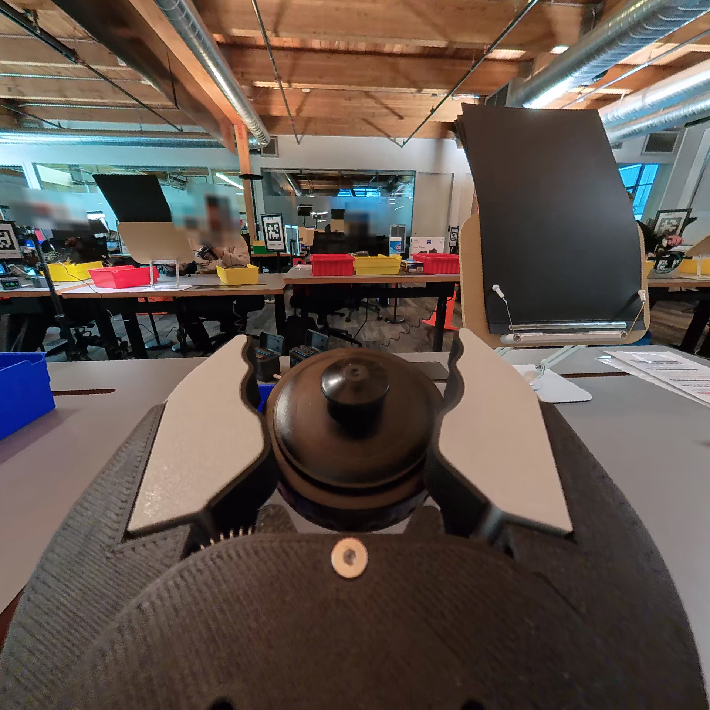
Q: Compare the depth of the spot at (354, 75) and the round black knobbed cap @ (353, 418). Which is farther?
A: the spot at (354, 75)
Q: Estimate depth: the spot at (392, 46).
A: approximately 416.2cm
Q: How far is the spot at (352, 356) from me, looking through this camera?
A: approximately 12.5cm
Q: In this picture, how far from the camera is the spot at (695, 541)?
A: approximately 31.2cm
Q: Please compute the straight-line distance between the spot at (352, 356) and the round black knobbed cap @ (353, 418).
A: approximately 3.0cm
